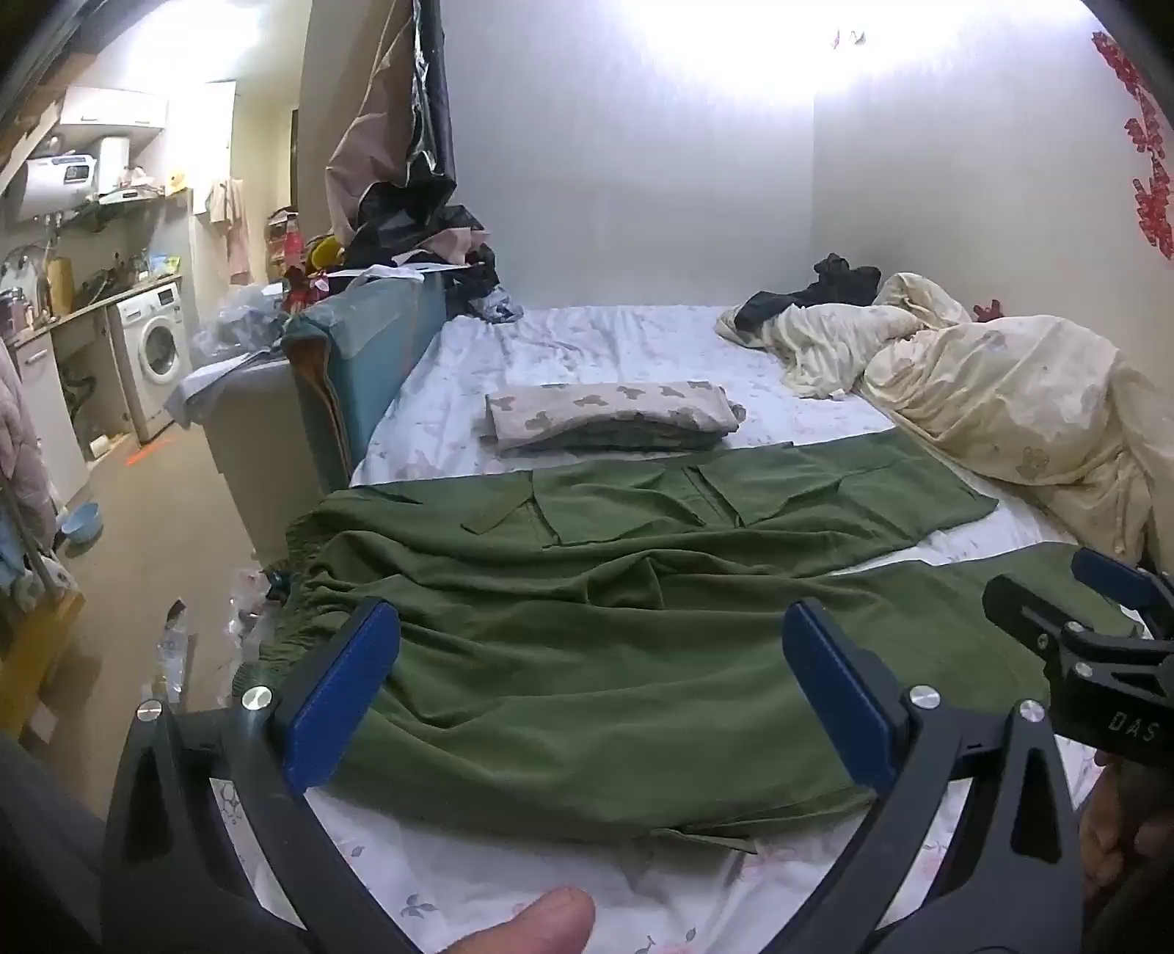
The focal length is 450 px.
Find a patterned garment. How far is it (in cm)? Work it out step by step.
Pixel: (679, 415)
Edges: (487, 415), (745, 415)
Size in the image = 745 - 487 = 258 px
Physical size: about 36.5 cm
Distance from the camera = focal length * physical size / size in the image = 450 * 36.5 / 258 = 63.7 cm
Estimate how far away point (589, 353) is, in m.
1.060
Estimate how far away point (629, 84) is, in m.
1.224
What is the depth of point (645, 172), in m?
1.424
